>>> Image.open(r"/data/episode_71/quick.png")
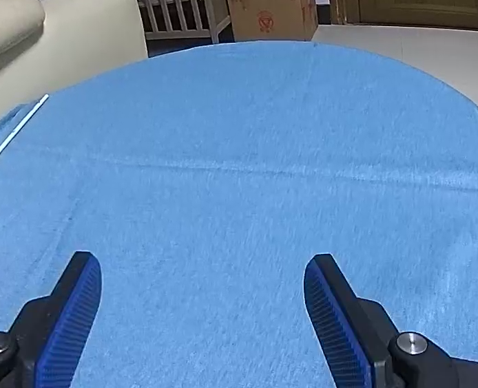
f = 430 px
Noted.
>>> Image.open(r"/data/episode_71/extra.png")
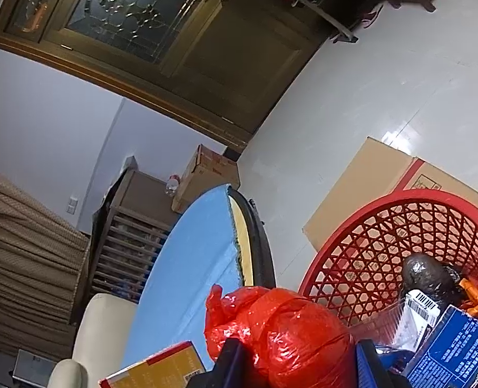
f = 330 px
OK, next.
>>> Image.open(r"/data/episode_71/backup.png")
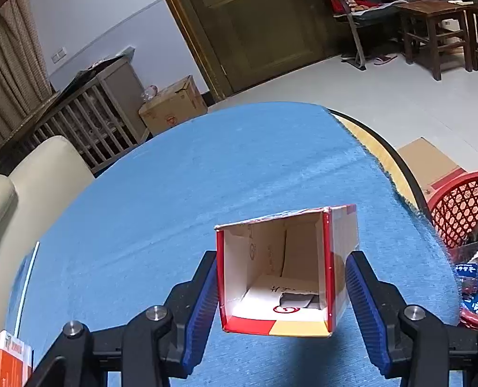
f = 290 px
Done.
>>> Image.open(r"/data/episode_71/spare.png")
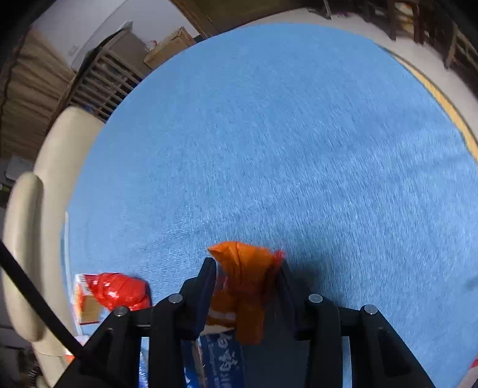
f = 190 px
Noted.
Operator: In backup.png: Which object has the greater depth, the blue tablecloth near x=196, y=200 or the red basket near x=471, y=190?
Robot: I think the blue tablecloth.
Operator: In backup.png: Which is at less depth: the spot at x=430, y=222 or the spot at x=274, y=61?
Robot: The spot at x=430, y=222 sits closer.
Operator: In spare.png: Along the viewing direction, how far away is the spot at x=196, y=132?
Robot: Roughly 19.8 cm from the viewpoint.
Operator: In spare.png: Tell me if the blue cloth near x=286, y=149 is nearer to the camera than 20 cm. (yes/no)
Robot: Yes
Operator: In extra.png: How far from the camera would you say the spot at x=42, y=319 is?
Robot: It's roughly 351.7 cm from the lens.
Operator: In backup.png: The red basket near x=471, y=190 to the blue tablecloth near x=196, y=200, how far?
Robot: I get 42.5 cm.
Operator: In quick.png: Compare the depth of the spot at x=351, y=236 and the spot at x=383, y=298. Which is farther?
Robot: The farther one is the spot at x=351, y=236.
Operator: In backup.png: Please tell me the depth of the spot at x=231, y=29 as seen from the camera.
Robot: It's roughly 230.4 cm from the lens.
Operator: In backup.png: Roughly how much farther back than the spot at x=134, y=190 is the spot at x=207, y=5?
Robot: Just about 155.3 cm.
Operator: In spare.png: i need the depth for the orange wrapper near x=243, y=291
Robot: I'd say 10.2 cm.
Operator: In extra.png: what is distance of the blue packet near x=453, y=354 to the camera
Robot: Somewhere near 17.5 cm.
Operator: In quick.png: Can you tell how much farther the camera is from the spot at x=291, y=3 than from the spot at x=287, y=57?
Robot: 140.8 cm.
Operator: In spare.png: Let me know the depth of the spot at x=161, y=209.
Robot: The camera is 18.8 cm from the spot at x=161, y=209.
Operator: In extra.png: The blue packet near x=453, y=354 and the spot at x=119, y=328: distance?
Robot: Estimated: 120.8 cm.
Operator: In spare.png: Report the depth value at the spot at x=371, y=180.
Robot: It's about 10.8 cm away.
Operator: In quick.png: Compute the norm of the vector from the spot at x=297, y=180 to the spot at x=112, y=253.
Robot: Straight line: 23.2 cm.
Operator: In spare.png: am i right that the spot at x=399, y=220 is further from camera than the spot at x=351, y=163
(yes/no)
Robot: No
